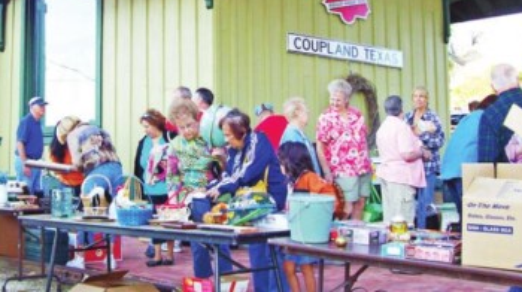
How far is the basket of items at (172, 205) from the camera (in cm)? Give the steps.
Endpoints: (156, 208), (188, 208)
Physical span: about 19.6 cm
Span in pixels = 188 - 156 = 32 px
Focal length: about 850 px
Distance = focal length * physical span / span in pixels = 850 * 19.6 / 32 = 520.6 cm
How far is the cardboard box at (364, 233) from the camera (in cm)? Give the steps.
Endpoints: (337, 230), (387, 235)
Physical span: about 23.7 cm
Span in pixels = sqrt((387 - 337)^2 + (235 - 230)^2) = 50 px
Distance = focal length * physical span / span in pixels = 850 * 23.7 / 50 = 402.9 cm
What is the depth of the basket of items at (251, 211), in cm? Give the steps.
Endpoints: (228, 208), (275, 208)
Physical span: about 26.0 cm
Span in pixels = 275 - 228 = 47 px
Distance = focal length * physical span / span in pixels = 850 * 26.0 / 47 = 470.2 cm
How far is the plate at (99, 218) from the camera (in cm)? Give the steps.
Endpoints: (80, 217), (114, 219)
Physical span: about 22.6 cm
Span in pixels = sqrt((114 - 80)^2 + (219 - 217)^2) = 34 px
Distance = focal length * physical span / span in pixels = 850 * 22.6 / 34 = 565.0 cm
